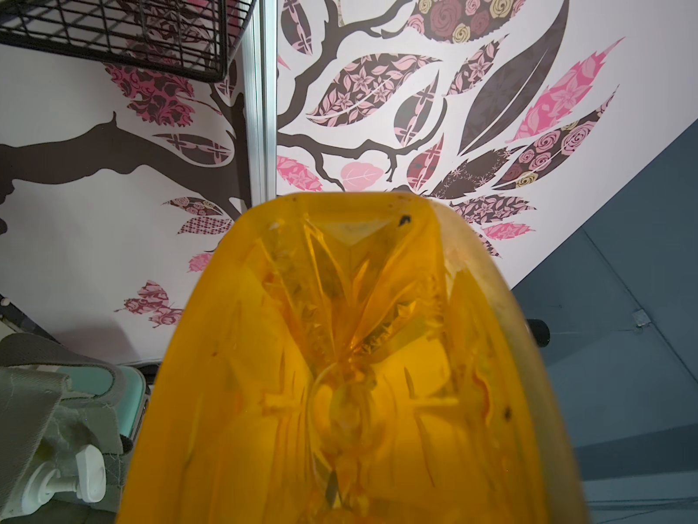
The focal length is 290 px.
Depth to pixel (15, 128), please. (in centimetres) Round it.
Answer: It's roughly 31 centimetres from the lens.
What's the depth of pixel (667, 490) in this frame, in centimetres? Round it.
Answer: It's about 154 centimetres away.
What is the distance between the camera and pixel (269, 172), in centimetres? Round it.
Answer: About 33 centimetres from the camera.
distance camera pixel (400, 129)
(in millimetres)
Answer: It's roughly 337 millimetres from the lens.
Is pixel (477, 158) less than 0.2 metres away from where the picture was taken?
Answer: No
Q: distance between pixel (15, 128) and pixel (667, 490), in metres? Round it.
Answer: Roughly 2.65 metres.
